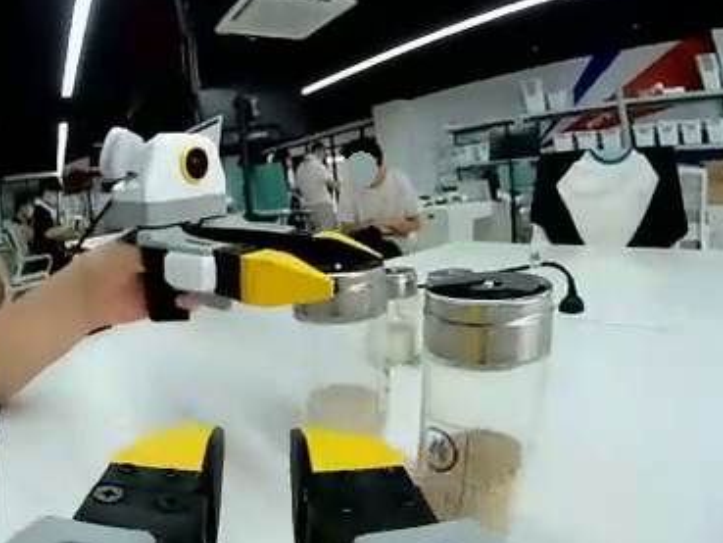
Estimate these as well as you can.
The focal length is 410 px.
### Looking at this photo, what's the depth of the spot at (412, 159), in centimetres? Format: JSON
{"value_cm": 527.2}

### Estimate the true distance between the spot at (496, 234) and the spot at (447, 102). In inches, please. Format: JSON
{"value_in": 83.8}

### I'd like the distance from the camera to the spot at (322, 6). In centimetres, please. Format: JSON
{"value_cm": 292.0}

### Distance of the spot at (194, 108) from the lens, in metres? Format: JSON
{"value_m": 0.930}

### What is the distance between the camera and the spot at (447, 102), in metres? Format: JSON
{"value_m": 5.132}

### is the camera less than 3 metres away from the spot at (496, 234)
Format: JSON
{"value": false}

